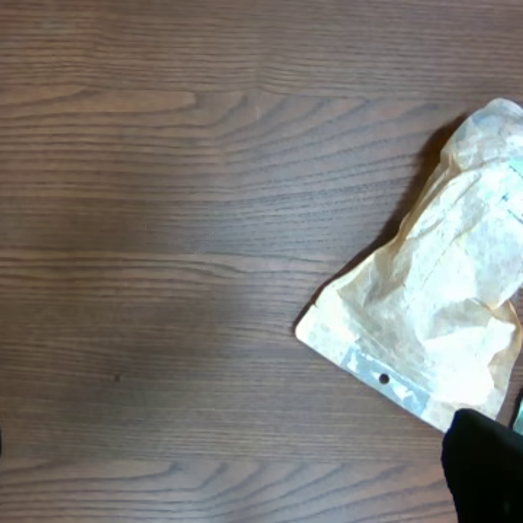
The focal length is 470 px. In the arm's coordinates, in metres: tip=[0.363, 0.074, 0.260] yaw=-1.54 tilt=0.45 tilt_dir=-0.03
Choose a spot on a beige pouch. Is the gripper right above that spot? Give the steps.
Beige pouch: pixel (410, 321)
Going straight down, the gripper lands at: (205, 303)
Gap right in the picture ≈ 0.144 m
Gap up in the picture ≈ -0.009 m
Picture right, in the arm's axes = (cos(yaw), sin(yaw)) = (cos(-1.54), sin(-1.54)) = (0.031, -1.000)
Picture up, in the arm's axes = (-sin(yaw), cos(yaw)) = (1.000, 0.031)
Move = gap right × picture right + gap up × picture up = 0.144 × (0.031, -1.000) + (-0.009) × (1.000, 0.031) = (-0.005, -0.144) m
Goal = tip + move = (0.363, 0.074) + (-0.005, -0.144) = (0.358, -0.070) m
Length of the move = √((-0.005)² + (-0.144)²) = 0.144 m
Lined up (within 0.02 m)? 0.144 ≥ 0.02, so no
